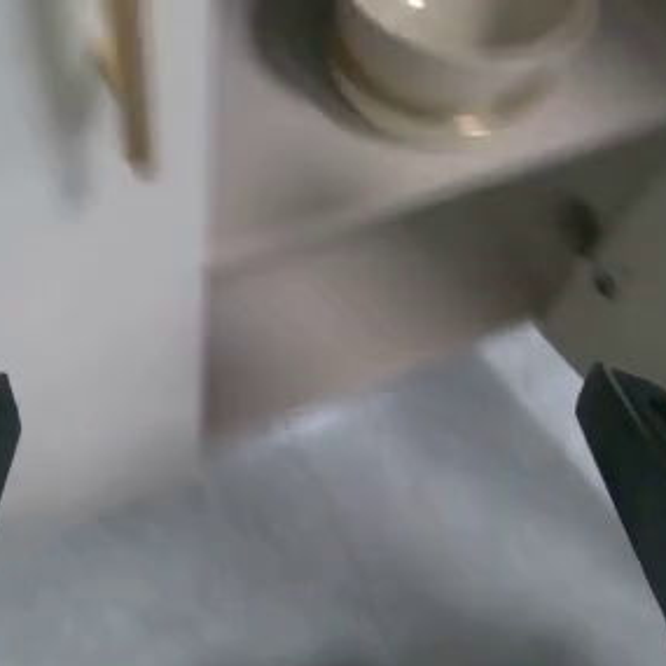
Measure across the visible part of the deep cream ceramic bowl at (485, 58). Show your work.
Real span ~ 13.5 cm
Edges: (337, 58), (573, 58)
Span in pixels = 573 - 337 = 236 px
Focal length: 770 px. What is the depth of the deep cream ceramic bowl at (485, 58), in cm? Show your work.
Depth = focal length * real span / span in pixels = 770 * 13.5 / 236 = 44.0 cm
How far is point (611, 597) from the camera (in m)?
0.79
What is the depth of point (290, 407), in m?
0.69
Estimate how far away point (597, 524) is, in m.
0.82
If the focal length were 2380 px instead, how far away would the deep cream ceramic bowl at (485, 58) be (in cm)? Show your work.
Depth = focal length * real span / span in pixels = 2380 * 13.5 / 236 = 136.1 cm
